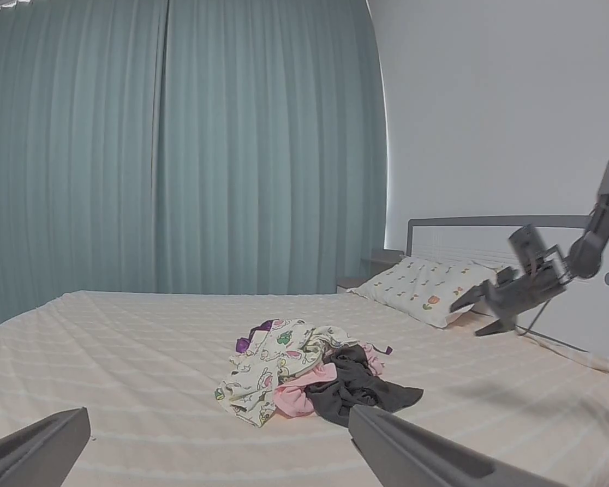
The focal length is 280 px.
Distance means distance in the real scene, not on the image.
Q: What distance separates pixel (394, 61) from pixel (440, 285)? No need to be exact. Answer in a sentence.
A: The distance from pixel (394, 61) to pixel (440, 285) is 5 ft.
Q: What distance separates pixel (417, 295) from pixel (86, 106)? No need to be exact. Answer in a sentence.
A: The distance from pixel (417, 295) to pixel (86, 106) is 7 ft.
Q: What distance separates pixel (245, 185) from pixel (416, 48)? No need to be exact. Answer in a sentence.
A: The distance from pixel (245, 185) to pixel (416, 48) is 5 ft.
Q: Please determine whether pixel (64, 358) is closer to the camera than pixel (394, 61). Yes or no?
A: yes
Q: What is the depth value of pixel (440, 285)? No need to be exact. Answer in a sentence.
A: The image puts pixel (440, 285) at a depth of 4 ft.
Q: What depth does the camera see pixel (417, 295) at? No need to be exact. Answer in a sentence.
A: Looking through the camera, pixel (417, 295) is about 4 ft away.
